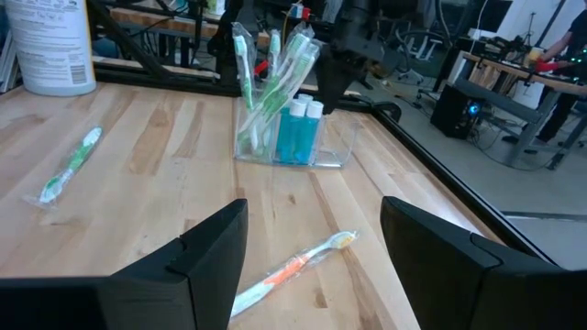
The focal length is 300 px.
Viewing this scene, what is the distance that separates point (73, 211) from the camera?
30.2cm

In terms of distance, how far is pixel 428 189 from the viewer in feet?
1.573

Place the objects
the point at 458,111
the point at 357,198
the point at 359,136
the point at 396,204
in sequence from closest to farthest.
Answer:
the point at 396,204, the point at 357,198, the point at 359,136, the point at 458,111

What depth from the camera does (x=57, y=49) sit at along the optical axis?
0.480m

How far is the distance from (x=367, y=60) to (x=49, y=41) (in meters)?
0.493

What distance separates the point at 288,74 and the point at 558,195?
3078 mm

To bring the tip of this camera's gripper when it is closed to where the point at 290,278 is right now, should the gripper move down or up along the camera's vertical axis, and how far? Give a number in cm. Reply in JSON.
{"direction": "down", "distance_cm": 9.0}

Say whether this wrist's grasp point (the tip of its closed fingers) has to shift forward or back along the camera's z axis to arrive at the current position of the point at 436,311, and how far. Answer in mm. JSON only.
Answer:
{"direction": "back", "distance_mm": 31}

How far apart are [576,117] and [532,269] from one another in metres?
4.260

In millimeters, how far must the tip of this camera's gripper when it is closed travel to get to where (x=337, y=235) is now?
229

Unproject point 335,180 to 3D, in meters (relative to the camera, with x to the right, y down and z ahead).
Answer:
(0.065, 0.026, 0.449)

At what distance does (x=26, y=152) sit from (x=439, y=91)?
497.4 cm

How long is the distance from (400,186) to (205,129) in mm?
335

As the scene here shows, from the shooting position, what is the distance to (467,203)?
1.483ft

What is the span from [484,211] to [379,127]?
30.8cm

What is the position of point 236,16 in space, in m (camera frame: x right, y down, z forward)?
(-0.109, -0.290, 0.588)

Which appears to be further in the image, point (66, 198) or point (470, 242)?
point (66, 198)

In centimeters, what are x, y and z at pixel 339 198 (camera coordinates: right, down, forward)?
(6.6, 4.9, 41.1)

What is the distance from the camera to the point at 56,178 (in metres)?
0.328

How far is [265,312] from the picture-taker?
0.811 ft

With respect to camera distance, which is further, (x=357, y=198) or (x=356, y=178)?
(x=356, y=178)

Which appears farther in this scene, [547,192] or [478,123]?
[478,123]

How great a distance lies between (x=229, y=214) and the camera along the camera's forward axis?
9.1 cm

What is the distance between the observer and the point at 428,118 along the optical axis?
145.36 inches

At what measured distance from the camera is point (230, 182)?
39.5cm

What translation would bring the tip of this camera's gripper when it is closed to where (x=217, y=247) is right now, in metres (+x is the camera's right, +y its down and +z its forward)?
(-0.029, 0.003, -0.034)

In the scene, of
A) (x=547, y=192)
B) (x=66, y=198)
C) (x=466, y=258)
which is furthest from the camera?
(x=547, y=192)
